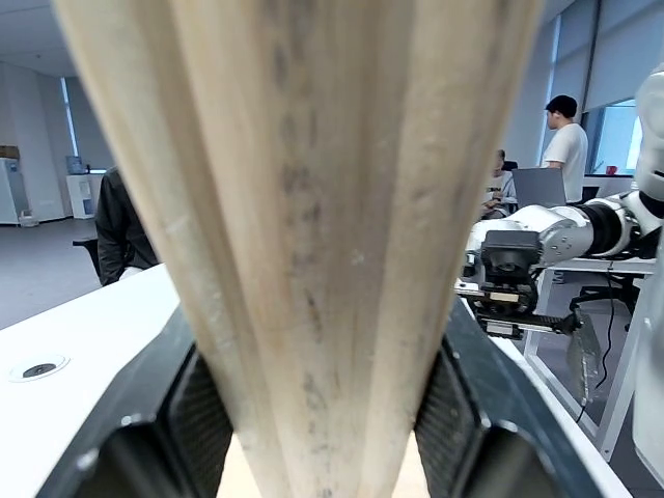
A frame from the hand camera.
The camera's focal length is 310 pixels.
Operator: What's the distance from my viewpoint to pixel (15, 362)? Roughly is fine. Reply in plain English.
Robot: It's about 37 centimeters away.
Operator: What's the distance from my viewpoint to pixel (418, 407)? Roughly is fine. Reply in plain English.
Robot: It's about 7 centimeters away.
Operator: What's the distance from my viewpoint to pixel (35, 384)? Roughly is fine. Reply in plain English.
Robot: It's about 34 centimeters away.
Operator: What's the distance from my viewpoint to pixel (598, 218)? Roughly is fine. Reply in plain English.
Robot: It's about 36 centimeters away.
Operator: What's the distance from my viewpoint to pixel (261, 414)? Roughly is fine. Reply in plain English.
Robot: It's about 7 centimeters away.
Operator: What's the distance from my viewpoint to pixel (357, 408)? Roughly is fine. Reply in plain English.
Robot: It's about 6 centimeters away.
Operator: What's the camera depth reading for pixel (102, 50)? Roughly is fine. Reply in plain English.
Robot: Around 5 centimeters.
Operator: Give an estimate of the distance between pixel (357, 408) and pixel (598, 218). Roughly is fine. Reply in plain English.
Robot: roughly 42 centimeters
